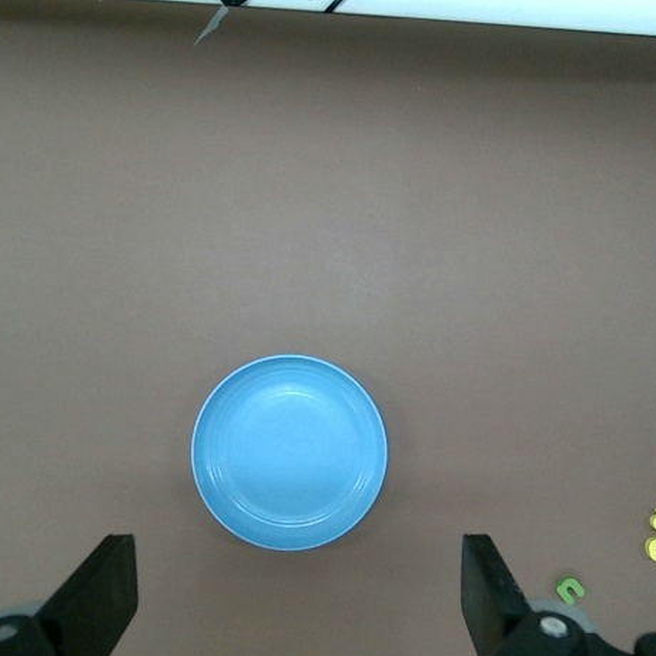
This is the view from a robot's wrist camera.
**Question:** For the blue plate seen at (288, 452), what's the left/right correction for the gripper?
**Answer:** 3.9 cm to the left

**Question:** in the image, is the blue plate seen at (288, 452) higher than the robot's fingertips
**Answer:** yes

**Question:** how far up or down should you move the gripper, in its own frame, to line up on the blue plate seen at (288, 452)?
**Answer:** 9.4 cm down

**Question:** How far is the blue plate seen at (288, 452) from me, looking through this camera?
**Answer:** approx. 57.5 cm

